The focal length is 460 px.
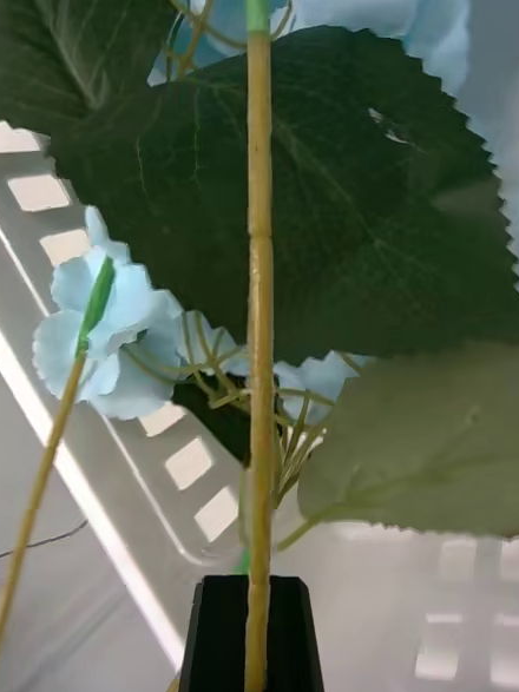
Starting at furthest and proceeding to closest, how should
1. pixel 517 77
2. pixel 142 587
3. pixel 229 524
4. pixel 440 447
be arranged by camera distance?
pixel 229 524, pixel 142 587, pixel 517 77, pixel 440 447

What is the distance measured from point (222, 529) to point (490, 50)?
195mm

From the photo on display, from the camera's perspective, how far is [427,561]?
7.58 inches

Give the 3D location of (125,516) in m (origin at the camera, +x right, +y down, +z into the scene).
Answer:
(-0.049, 0.063, 0.166)

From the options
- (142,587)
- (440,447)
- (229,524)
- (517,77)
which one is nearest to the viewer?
(440,447)

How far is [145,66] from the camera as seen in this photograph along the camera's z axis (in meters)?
0.12

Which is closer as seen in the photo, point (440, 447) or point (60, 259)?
point (440, 447)

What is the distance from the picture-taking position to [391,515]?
12.7 centimetres

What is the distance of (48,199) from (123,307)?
8.6 centimetres

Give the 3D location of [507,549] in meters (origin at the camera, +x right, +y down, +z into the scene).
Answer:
(0.097, 0.080, 0.177)

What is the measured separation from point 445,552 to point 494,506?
86mm

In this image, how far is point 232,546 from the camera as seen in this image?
191 mm

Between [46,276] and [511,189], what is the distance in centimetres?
16.7

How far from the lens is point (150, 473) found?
17.7 cm

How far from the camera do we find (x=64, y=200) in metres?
0.19

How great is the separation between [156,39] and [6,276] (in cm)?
9.4

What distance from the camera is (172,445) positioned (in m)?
0.19

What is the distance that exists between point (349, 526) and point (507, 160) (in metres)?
0.18

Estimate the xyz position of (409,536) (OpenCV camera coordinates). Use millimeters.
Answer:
(70, 89, 212)

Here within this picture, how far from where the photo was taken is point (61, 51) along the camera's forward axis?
0.13m

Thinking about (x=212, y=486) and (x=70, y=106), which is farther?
(x=212, y=486)

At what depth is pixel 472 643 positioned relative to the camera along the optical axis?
0.15 m

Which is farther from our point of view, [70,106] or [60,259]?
[60,259]
